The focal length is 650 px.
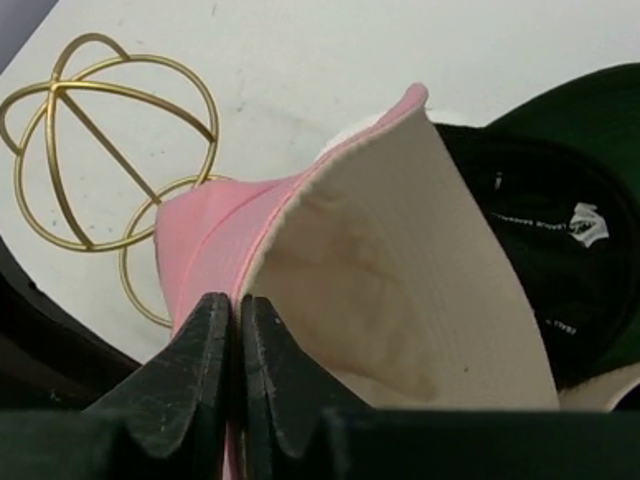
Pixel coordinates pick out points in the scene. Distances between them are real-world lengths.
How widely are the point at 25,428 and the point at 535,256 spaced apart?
16.68 inches

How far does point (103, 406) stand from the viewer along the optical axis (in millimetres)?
82

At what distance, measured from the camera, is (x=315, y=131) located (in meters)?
0.590

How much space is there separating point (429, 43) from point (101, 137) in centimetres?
32.6

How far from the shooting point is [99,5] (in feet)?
2.283

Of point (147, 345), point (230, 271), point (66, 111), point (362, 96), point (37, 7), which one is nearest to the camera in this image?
point (230, 271)

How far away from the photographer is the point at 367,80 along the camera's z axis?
60.1cm

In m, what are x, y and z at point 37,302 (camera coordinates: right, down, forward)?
(-0.116, 0.026, 0.255)

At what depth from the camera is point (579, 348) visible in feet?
1.350

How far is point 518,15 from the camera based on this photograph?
59.9cm

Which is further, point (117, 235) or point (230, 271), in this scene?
point (117, 235)

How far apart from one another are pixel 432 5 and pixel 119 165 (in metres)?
0.334

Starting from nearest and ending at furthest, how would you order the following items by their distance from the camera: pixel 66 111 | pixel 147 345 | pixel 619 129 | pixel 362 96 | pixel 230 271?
1. pixel 230 271
2. pixel 619 129
3. pixel 147 345
4. pixel 362 96
5. pixel 66 111

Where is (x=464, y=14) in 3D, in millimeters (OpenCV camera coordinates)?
(132, -208, 610)

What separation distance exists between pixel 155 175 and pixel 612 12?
1.405 feet

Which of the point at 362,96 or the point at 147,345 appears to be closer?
the point at 147,345

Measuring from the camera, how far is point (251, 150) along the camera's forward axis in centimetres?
59.3

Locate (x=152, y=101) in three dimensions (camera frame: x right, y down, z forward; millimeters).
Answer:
(-165, -137, 623)

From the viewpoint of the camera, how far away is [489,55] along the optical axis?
0.589 meters

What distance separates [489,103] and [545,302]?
0.211 meters

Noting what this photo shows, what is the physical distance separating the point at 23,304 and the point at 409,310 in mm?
152

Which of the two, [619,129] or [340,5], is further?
[340,5]

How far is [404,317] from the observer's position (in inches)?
7.94
